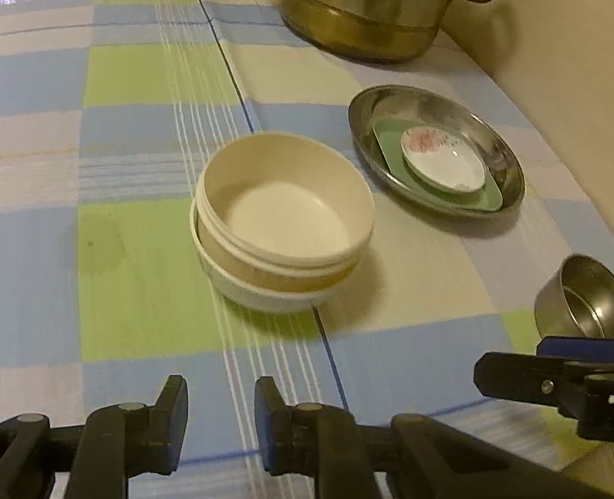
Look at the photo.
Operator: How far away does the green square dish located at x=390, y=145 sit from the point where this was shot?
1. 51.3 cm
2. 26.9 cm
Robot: 1
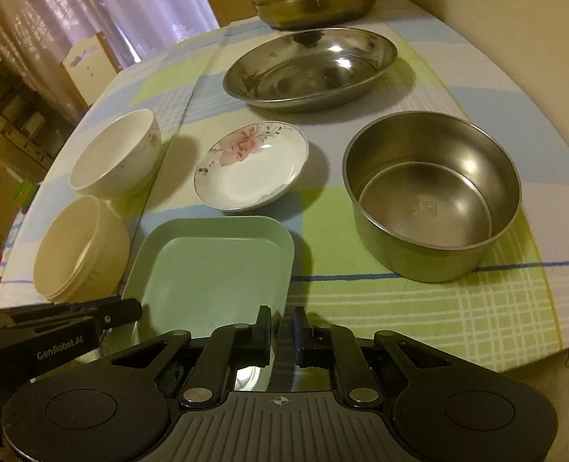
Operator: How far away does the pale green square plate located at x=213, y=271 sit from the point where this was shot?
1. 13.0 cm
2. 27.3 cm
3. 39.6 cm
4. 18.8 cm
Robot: 4
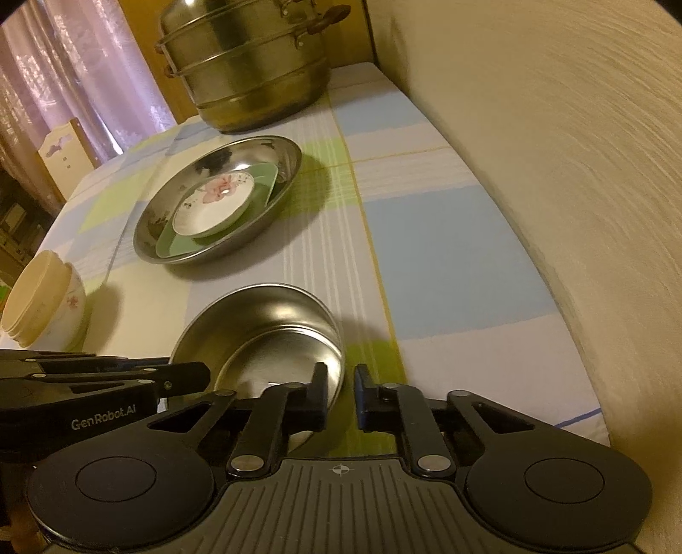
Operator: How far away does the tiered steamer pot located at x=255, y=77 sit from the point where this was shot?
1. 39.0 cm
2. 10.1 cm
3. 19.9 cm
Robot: 1
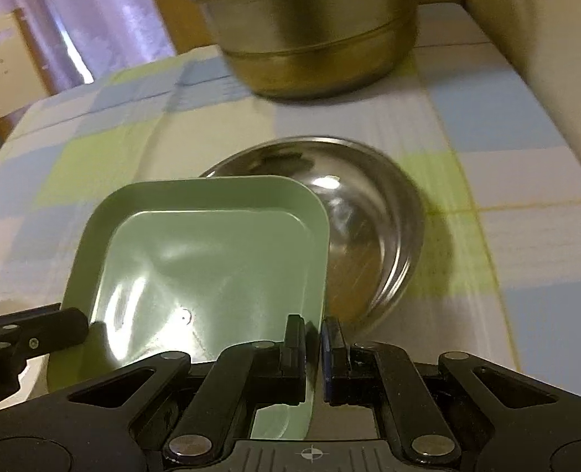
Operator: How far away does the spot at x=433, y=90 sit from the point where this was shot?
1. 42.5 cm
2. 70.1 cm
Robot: 1
